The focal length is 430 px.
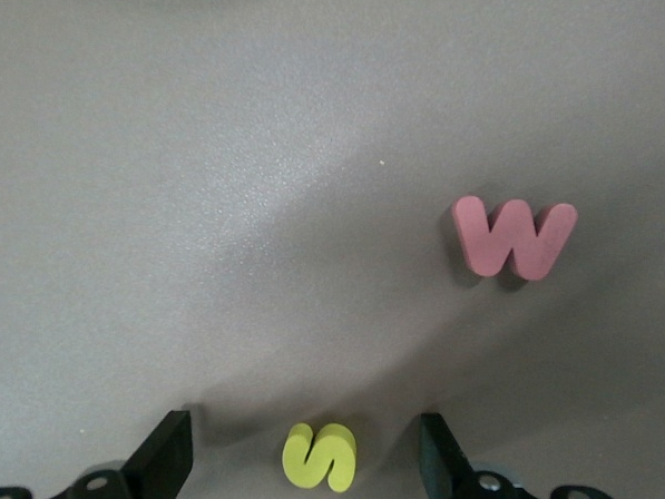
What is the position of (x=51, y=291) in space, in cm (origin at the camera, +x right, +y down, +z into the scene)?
(-10.1, 1.5, 15.3)

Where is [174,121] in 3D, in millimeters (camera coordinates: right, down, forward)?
(-53, -43, 145)

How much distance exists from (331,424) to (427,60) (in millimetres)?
124

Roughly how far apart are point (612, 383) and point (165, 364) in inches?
5.98

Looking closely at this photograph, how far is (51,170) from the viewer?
0.149 meters

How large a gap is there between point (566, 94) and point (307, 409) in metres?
0.133

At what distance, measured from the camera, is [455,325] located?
143 mm

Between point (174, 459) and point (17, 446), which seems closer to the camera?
point (174, 459)

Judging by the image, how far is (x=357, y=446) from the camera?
0.487ft

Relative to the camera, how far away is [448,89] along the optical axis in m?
0.137

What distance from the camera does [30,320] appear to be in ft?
0.506

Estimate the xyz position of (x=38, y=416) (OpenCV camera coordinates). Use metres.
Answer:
(-0.109, 0.062, 0.157)

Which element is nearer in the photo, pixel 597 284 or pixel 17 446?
pixel 597 284

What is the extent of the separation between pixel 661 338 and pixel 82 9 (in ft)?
0.716

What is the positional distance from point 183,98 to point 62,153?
4.7 cm

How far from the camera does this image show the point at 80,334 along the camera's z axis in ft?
0.503

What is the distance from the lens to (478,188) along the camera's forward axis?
139 mm

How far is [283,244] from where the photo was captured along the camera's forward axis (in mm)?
145

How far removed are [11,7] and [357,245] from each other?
0.141m

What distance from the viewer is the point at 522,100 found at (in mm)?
135
